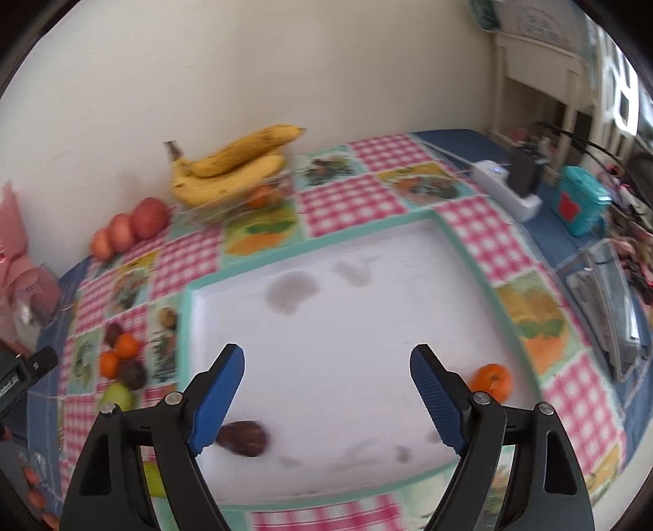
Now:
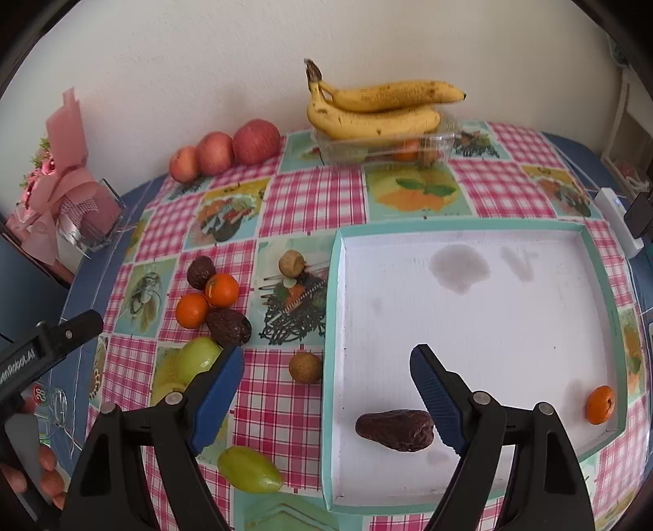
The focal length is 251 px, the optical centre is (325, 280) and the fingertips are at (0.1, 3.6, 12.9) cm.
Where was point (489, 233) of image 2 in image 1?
[318, 253]
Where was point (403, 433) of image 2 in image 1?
[237, 441]
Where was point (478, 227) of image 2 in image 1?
[302, 251]
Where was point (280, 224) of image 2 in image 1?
[163, 287]
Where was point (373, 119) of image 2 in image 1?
[222, 180]
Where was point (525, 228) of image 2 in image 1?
[357, 235]
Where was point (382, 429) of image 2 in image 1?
[224, 439]
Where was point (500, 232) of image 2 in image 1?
[329, 248]
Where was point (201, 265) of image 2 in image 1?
[113, 329]
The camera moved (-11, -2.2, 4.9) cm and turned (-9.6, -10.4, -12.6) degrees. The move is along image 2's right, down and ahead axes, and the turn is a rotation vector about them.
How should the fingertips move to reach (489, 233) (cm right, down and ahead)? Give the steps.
Same point in image 1: (318, 253)
Lens distortion: too large to triangulate
Estimated depth: about 20.2 cm
Right of the camera: about 15.8 cm
Down from the camera: about -4.6 cm
From the fingertips = (right, down, depth) - fingertips = (15.8, -4.6, 20.2) - (0.1, 3.6, 12.9) = (15.7, -8.2, 7.3) cm
Between the fingers? no
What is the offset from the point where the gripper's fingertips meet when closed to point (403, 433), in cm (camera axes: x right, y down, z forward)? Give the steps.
Same point in image 1: (237, 441)
Lens distortion: too large to triangulate
Estimated depth: about 13.4 cm
Right of the camera: about 5.0 cm
Down from the camera: about 9.8 cm
From the fingertips = (right, down, depth) - fingertips = (5.0, 9.8, 13.4) - (0.1, 3.6, 12.9) = (4.9, 6.2, 0.5) cm
Between the fingers? no
